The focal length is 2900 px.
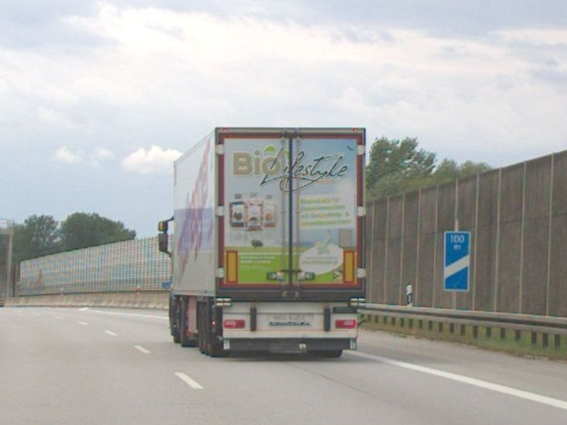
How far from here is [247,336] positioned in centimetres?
5089

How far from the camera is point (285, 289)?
48.5 m

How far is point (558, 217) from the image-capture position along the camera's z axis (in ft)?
222

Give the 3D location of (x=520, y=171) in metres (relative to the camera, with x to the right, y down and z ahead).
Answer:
(6.04, -1.04, 74.11)

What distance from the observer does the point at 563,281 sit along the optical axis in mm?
66459

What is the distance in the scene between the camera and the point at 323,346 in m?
48.8

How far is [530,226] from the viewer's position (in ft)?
236

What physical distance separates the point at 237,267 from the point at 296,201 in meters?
1.48

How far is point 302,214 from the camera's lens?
48.8 m

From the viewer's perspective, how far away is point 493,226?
7908 centimetres

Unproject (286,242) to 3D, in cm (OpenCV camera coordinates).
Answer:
(5, 49, 4871)

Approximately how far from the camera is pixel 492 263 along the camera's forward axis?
73.8 metres

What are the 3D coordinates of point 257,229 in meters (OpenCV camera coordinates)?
(-0.43, 0.29, 48.47)
